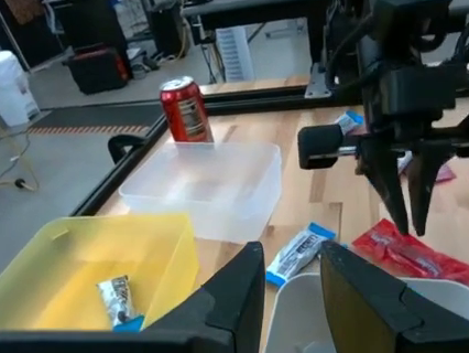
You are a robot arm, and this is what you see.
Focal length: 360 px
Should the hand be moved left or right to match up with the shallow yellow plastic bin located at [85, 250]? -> left
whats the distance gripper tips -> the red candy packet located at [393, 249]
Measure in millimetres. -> 293
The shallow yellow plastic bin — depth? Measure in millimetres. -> 439
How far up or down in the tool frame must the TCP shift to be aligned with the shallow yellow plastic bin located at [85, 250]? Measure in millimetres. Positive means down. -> 160
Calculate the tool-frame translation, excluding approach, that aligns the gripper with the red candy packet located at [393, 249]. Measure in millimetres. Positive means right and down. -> 127, 125
